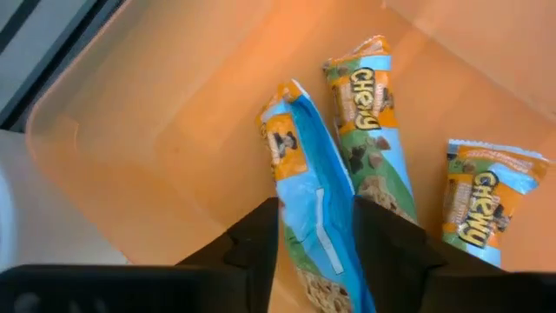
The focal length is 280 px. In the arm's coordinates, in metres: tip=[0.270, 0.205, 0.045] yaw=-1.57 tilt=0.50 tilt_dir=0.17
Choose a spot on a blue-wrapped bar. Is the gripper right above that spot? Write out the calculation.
Blue-wrapped bar: at (317, 222)
Going straight down, the gripper lands at: (306, 207)
Gap right in the image ≈ 0.004 m
Gap up in the image ≈ -0.007 m
Image right, in the arm's axes = (cos(yaw), sin(yaw)) = (cos(-1.57), sin(-1.57)) = (0.001, -1.000)
Image up, in the arm's axes = (-sin(yaw), cos(yaw)) = (1.000, 0.001)
Move = gap right · image right + gap up · image up = 0.004 · (0.001, -1.000) + (-0.007) · (1.000, 0.001) = (-0.007, -0.004) m
Goal = tip + move = (0.270, 0.205) + (-0.007, -0.004) = (0.263, 0.201) m
Length of the move = √((-0.007)² + (-0.004)²) = 0.008 m
Lined up (within 0.02 m)? 0.008 < 0.02, so yes
